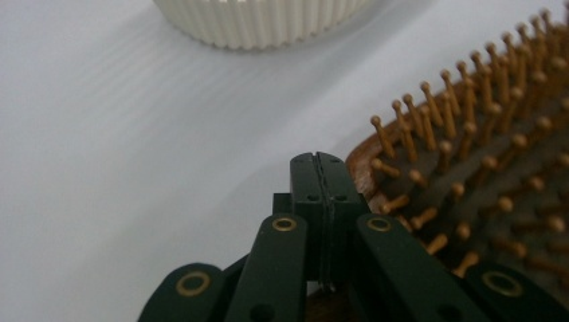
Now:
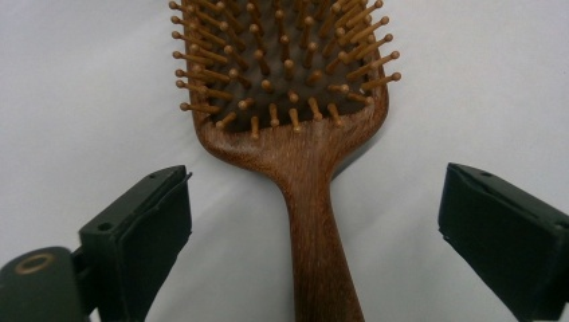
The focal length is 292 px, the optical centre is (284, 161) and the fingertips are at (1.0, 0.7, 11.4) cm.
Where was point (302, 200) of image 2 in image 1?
out of view
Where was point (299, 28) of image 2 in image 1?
[533, 132]
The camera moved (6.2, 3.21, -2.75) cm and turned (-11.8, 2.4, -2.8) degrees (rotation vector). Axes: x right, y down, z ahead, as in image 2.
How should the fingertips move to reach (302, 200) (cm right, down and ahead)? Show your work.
In image 1: out of view, so can't triangulate
Depth ≈ 11.0 cm
Right of the camera = (x − centre x) × depth ÷ focal length = (302 − 284) × 11.0 ÷ 292 = 0.7 cm
Down from the camera = (y − centre y) × depth ÷ focal length = (200 − 161) × 11.0 ÷ 292 = 1.5 cm
From the fingertips = (right, down, depth) − fingertips = (0.7, 1.5, 11.0) − (1.0, 0.7, 11.4) = (-0.3, 0.8, -0.4) cm
Between the fingers? yes
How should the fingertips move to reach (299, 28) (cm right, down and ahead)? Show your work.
In image 1: (533, 132)
Lens distortion: small
With the camera's turn undone = (533, 132) rotated by (11.8, -2.4, 2.8) degrees = (524, 83)
Shift in x = 524 − 299 = 225 px
Pixels from centre = 524 − 284 = 240 px
Depth = (focal length × move right − pixels from centre × move ahead) ÷ shift = (292 × 6.2 − 240 × (-2.75)) ÷ 225 = (1810.4 − (-660)) ÷ 225 = 2470.4 ÷ 225 = 11.0 cm
Right of the camera = (x − centre x) × depth ÷ focal length = (299 − 284) × 11.0 ÷ 292 = 0.6 cm
Down from the camera = (y − centre y) × depth ÷ focal length = (28 − 161) × 11.0 ÷ 292 = -5.0 cm
From the fingertips = (right, down, depth) − fingertips = (0.6, -5.0, 11.0) − (1.0, 0.7, 11.4) = (-0.4, -5.7, -0.4) cm
Between the fingers? no
